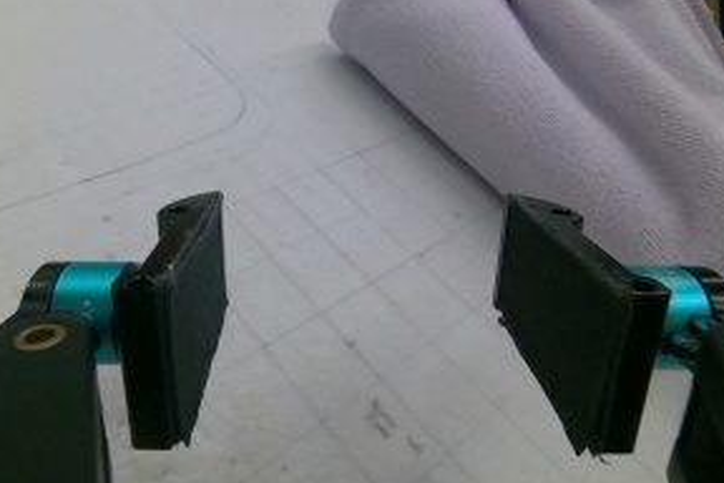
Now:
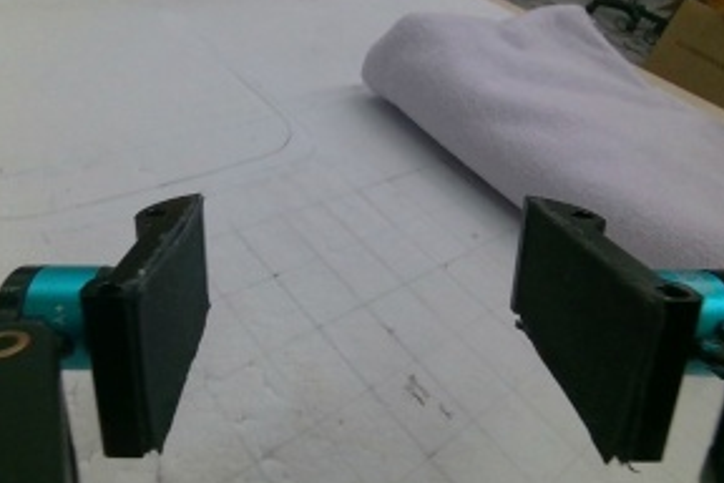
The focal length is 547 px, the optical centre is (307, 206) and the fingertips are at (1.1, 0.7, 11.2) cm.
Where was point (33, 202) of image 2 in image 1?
out of view
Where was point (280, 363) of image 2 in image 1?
[213, 397]
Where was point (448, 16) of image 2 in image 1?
out of view
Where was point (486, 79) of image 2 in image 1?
[465, 31]
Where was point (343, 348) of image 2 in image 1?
[292, 371]
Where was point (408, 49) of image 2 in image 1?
[377, 0]
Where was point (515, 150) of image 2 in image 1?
[499, 114]
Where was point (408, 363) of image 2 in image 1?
[371, 384]
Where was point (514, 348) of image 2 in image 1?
[498, 355]
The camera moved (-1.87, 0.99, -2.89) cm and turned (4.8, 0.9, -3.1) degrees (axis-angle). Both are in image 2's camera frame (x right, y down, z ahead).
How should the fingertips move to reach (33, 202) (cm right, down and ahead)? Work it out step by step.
Match in image 1: out of view, so can't triangulate
Depth by eye: about 17.8 cm
Right of the camera = (x - centre x) * depth / focal length = (33 - 307) * 17.8 / 547 = -8.9 cm
Down from the camera = (y - centre y) * depth / focal length = (202 - 206) * 17.8 / 547 = -0.1 cm
From the fingertips = (right, down, depth) - fingertips = (-8.9, -0.1, 17.8) - (1.1, 0.7, 11.2) = (-10.0, -0.8, 6.6) cm
Would the fingertips close on that exact spot? no
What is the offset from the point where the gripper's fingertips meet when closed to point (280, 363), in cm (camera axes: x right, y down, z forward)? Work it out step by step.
Match in image 1: (213, 397)
Lens distortion: small
Corrected for the turn = (213, 397) rotated by (-4.8, -0.9, 3.1) degrees = (189, 445)
Shift in x = 189 - 280 = -91 px
Pixels from centre = 189 - 307 = -118 px
Depth = (focal length * move right - pixels from centre * move ahead) / shift = (547 * (-1.87) - (-118) * (-2.89)) / (-91) = (-1022.89 - 341.02) / (-91) = -1363.91 / (-91) = 15.0 cm
Right of the camera = (x - centre x) * depth / focal length = (280 - 307) * 15.0 / 547 = -0.7 cm
Down from the camera = (y - centre y) * depth / focal length = (363 - 206) * 15.0 / 547 = 4.3 cm
From the fingertips = (right, down, depth) - fingertips = (-0.7, 4.3, 15.0) - (1.1, 0.7, 11.2) = (-1.8, 3.6, 3.8) cm
Would the fingertips close on that exact spot? no
